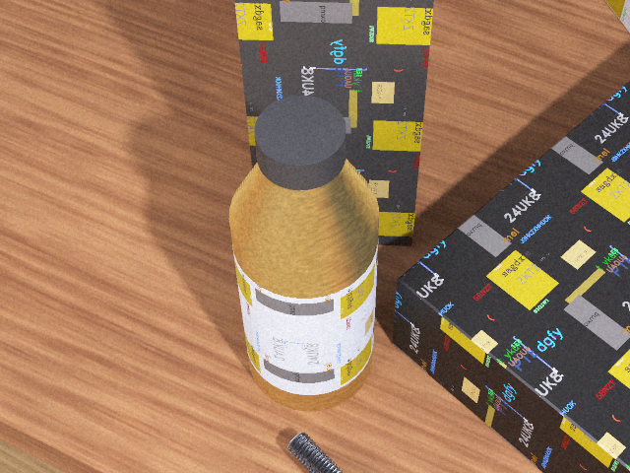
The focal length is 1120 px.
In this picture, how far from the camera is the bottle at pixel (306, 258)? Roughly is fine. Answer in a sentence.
In camera coordinates, the bottle at pixel (306, 258) has a depth of 382 millimetres.
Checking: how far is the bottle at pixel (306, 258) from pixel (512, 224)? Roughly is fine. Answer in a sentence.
As the crow flies, the bottle at pixel (306, 258) to pixel (512, 224) is 115 millimetres.
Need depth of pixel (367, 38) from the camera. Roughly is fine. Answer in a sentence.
The camera's distance to pixel (367, 38) comes out to 411 millimetres.
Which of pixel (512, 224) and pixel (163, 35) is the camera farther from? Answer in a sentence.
Of the pair pixel (512, 224) and pixel (163, 35), the one farther out is pixel (163, 35).
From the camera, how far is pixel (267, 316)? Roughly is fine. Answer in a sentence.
The estimated depth of pixel (267, 316) from the camera is 416 millimetres.
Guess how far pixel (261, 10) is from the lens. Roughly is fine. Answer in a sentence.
In this image, the depth of pixel (261, 10) is roughly 402 millimetres.
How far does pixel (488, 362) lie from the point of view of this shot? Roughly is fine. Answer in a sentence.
The distance from the camera to pixel (488, 362) is 429 millimetres.
